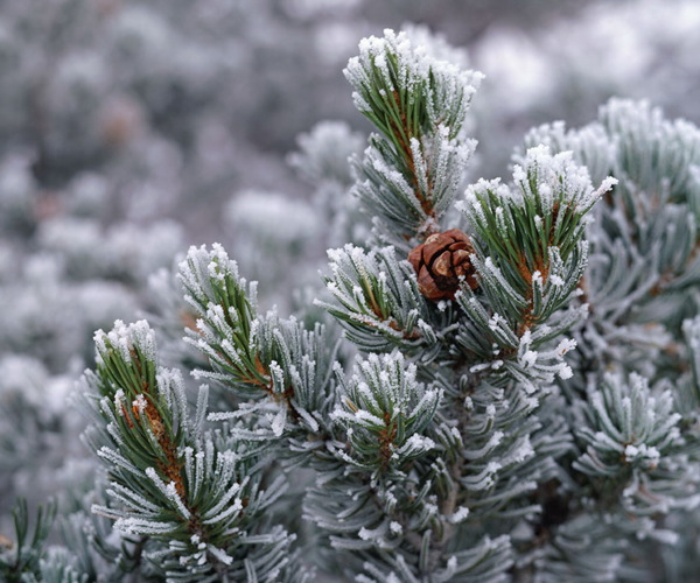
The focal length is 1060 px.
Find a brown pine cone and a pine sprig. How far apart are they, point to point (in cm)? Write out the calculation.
Brown pine cone: pixel (443, 265), depth ≈ 44.9 cm
Pine sprig: pixel (410, 133), depth ≈ 46.0 cm
Offset in the image plane ≈ 5.9 cm
Depth offset = 46.0 - 44.9 = 1.1 cm
Total distance = sqrt(offset in the image plane^2 + depth offset^2) = sqrt(5.9^2 + 1.1^2) = 6.0 cm
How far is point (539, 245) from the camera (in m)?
0.422
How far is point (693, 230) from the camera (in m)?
0.574
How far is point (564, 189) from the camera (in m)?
0.415
